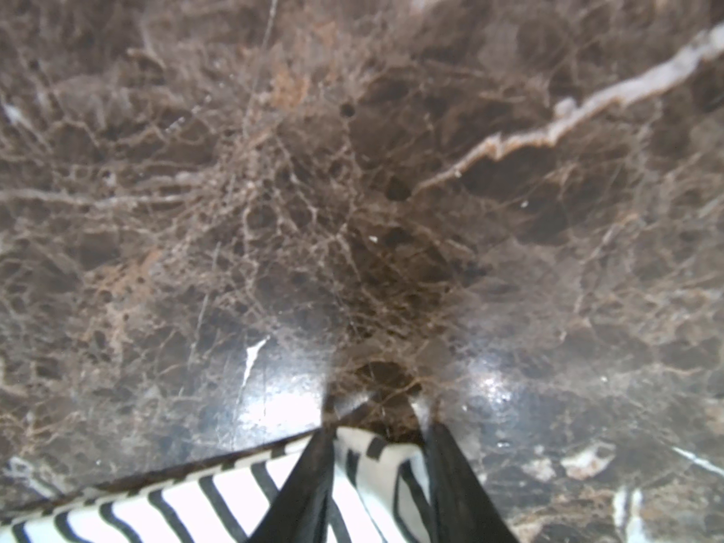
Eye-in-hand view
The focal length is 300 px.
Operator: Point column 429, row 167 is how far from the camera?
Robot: 7.4 centimetres
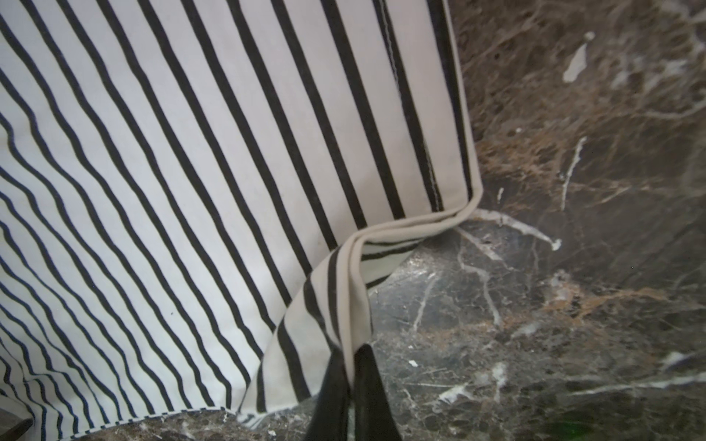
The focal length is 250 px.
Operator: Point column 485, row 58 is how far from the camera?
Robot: 9.3 centimetres
